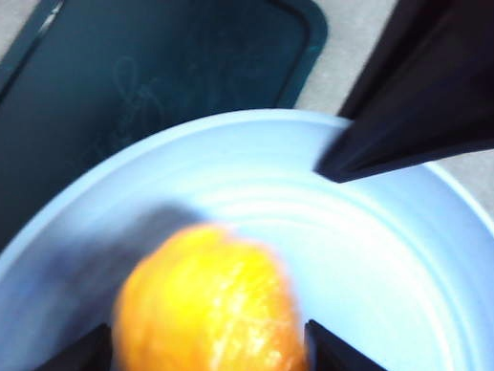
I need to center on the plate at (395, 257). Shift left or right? right
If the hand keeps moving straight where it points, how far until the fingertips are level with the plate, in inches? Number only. 1.6
